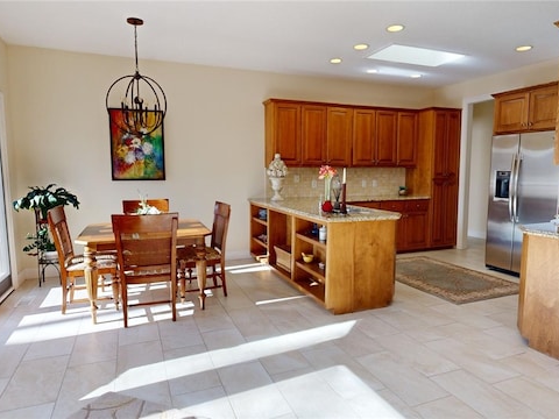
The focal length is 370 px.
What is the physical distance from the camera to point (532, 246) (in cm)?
265

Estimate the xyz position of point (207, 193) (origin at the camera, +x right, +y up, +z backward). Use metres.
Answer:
(-1.01, 0.22, -5.31)

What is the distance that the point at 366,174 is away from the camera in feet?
20.5

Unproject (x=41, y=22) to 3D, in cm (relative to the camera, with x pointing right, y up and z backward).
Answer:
(-231, 182, -367)

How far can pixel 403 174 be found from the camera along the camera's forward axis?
653 centimetres

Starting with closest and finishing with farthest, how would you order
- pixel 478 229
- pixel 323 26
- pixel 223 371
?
pixel 223 371 < pixel 323 26 < pixel 478 229

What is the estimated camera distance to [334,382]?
232 cm

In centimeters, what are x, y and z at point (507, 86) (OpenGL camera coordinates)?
(330, 178, -531)

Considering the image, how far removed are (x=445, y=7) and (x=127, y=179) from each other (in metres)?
4.06

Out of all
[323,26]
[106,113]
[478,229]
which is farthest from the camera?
[478,229]

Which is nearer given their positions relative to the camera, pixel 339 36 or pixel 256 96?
pixel 339 36

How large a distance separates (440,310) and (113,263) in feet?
10.1

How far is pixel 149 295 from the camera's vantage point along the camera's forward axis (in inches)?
157

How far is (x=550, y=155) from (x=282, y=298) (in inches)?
135

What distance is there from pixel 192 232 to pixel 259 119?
251cm

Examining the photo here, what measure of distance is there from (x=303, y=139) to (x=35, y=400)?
4236 mm

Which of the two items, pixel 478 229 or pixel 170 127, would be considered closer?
pixel 170 127

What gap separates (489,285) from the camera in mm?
4201

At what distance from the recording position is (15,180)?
4.48 meters

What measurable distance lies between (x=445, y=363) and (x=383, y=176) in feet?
13.9

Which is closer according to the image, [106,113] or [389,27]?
[389,27]

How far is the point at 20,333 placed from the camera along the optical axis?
120 inches

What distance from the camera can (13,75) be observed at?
172 inches
